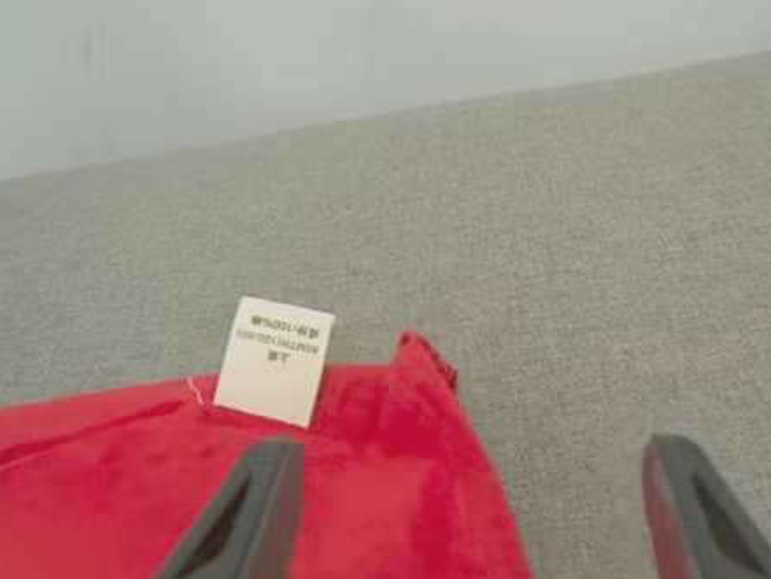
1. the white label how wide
25 mm
